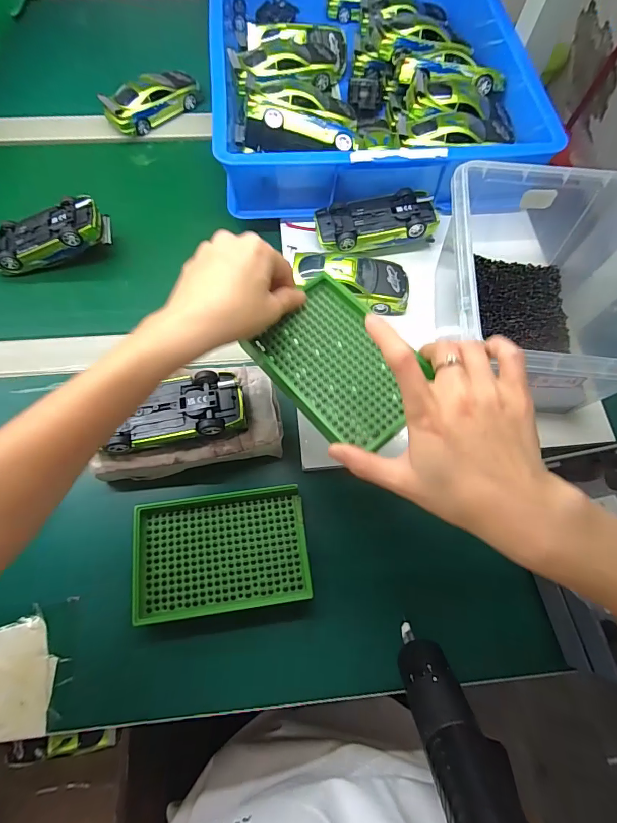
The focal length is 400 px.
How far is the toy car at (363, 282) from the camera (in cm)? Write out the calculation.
Edge pixels: (292, 269), (409, 291)
Real span ≈ 12.3 cm
Span in pixels = sqrt((409 - 292)^2 + (291 - 269)^2) = 119 px
Depth = focal length * real span / span in pixels = 400 * 12.3 / 119 = 41.3 cm
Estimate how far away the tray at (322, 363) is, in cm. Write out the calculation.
Edge pixels: (289, 313), (398, 433)
Real span ≈ 12.2 cm
Span in pixels = sqrt((398 - 289)^2 + (433 - 313)^2) = 162 px
Depth = focal length * real span / span in pixels = 400 * 12.2 / 162 = 30.1 cm
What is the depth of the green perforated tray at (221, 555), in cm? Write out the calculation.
Edge pixels: (132, 567), (306, 542)
Real span ≈ 14.4 cm
Span in pixels = sqrt((306 - 132)^2 + (567 - 542)^2) = 176 px
Depth = focal length * real span / span in pixels = 400 * 14.4 / 176 = 32.7 cm
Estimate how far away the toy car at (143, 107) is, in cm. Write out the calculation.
Edge pixels: (108, 121), (196, 81)
Real span ≈ 12.7 cm
Span in pixels = sqrt((196 - 108)^2 + (121 - 81)^2) = 97 px
Depth = focal length * real span / span in pixels = 400 * 12.7 / 97 = 52.4 cm
